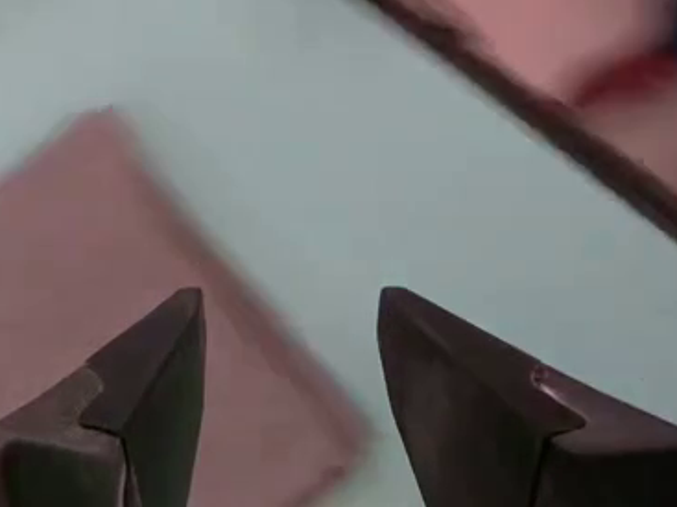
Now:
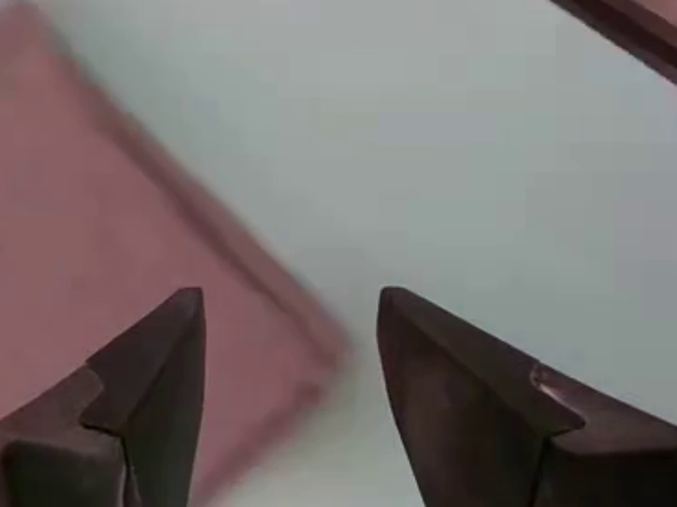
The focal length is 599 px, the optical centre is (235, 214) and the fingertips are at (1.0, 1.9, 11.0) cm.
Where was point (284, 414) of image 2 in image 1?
[311, 493]
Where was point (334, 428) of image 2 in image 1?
[356, 502]
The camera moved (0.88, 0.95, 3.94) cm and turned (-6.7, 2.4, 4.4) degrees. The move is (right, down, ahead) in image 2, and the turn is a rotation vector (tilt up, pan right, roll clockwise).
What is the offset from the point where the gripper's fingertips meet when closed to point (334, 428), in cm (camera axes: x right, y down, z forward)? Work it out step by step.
Same point in image 1: (356, 502)
Lens distortion: small, but there's too little parallax to triangulate reliably
Depth ≈ 19.7 cm
Right of the camera = (x − centre x) × depth / focal length = (334 − 235) × 19.7 / 599 = 3.3 cm
Down from the camera = (y − centre y) × depth / focal length = (428 − 214) × 19.7 / 599 = 7.0 cm
Offset = (right, down, depth) − fingertips = (3.3, 7.0, 19.7) − (1.0, 1.9, 11.0) = (2.3, 5.1, 8.7) cm
If I closed now, would that point be between the fingertips? no
